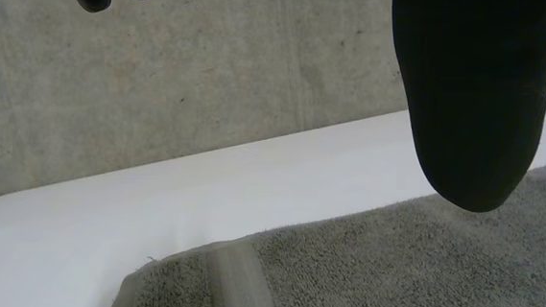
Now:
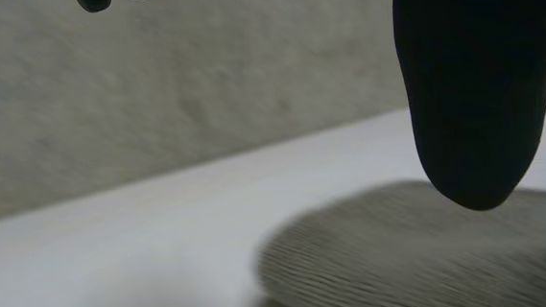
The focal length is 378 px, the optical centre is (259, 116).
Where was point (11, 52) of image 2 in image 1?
[161, 18]
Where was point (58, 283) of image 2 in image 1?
[219, 216]
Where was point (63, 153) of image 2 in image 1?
[198, 110]
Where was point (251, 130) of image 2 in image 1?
[365, 99]
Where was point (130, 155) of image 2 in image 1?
[254, 116]
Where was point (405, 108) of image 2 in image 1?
hidden
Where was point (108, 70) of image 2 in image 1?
[239, 36]
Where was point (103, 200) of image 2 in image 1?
[232, 153]
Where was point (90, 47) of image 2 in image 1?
[224, 14]
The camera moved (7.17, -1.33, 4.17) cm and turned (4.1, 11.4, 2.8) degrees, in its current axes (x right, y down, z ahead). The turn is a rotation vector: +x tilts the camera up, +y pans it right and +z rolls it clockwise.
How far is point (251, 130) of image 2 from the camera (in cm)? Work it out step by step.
In image 1: (365, 99)
Lens distortion: small
Corrected for the turn = (365, 99) rotated by (-4.1, -11.4, -2.8) degrees = (287, 123)
Parallax in x = 287 - 251 = 36 px
Pixels from centre = 287 - 259 = 28 px
Depth = (focal length * move right - pixels from centre * move ahead) / parallax = (378 * 7.17 - 28 * 4.17) / 36 = (2710.26 - 116.76) / 36 = 2593.5 / 36 = 72.0 cm
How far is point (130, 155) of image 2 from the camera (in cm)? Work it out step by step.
In image 1: (254, 116)
Lens distortion: small
Corrected for the turn = (254, 116) rotated by (-4.1, -11.4, -2.8) degrees = (178, 146)
Parallax in x = 178 - 130 = 48 px
Pixels from centre = 178 - 259 = -81 px
Depth = (focal length * move right - pixels from centre * move ahead) / parallax = (378 * 7.17 - (-81) * 4.17) / 48 = (2710.26 - (-337.77)) / 48 = 3048.03 / 48 = 63.5 cm
